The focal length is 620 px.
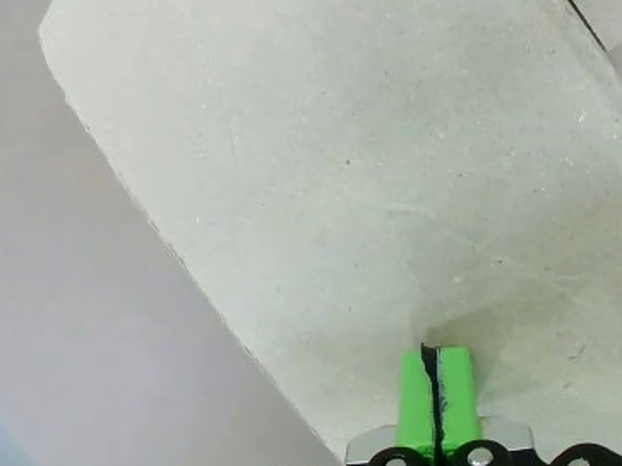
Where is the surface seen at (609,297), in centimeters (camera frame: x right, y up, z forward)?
(6.7, -1.5, 12.9)

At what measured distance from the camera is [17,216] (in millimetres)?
331

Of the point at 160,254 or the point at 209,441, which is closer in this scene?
the point at 160,254

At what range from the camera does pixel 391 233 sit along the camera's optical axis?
151 millimetres

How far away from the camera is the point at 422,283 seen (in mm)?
152

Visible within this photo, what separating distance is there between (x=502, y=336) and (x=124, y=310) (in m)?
0.230

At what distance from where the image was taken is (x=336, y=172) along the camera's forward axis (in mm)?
152

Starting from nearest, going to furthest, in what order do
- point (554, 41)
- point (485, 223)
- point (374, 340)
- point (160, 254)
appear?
point (554, 41), point (485, 223), point (374, 340), point (160, 254)

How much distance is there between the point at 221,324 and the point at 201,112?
15.6cm

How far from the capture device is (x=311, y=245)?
16.4 centimetres

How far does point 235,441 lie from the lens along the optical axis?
32.7cm

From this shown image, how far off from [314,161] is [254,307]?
52 millimetres

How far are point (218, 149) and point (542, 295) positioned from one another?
0.093 m

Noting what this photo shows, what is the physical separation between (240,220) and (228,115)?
30 millimetres

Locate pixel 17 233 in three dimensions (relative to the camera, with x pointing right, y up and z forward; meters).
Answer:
(-0.172, -0.002, 0.336)

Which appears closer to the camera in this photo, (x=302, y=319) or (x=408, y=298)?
(x=408, y=298)

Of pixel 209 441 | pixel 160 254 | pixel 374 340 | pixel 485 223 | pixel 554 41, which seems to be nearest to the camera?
pixel 554 41

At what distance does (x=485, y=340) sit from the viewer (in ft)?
0.488

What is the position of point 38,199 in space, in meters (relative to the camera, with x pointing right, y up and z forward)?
(-0.150, 0.017, 0.319)

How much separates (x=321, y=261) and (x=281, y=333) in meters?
0.030

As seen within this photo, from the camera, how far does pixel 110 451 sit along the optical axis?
0.378 m

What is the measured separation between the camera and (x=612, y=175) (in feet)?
0.392
